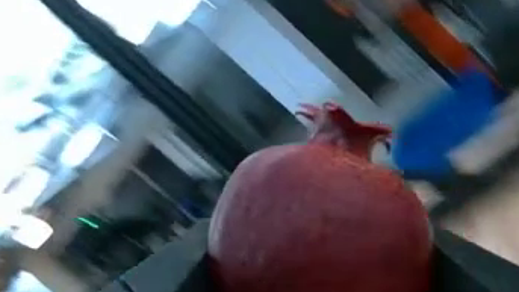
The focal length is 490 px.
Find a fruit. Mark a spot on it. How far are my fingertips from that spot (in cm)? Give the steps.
Where the fingertips would meet: at (307, 237), depth ≈ 10.9 cm
Fruit: at (321, 244), depth ≈ 7.9 cm
Forward = object depth - fingertip depth = 7.9 - 10.9 = -3.0 cm
Right of the fingertips ≈ -0.1 cm
Down from the fingertips ≈ -0.4 cm
Distance = √(forward² + right² + down²) = √((-3.0)² + (-0.1)² + (-0.4)²) = 3.0 cm
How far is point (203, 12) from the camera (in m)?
4.605
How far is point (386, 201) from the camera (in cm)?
8.4
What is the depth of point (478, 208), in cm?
62.5
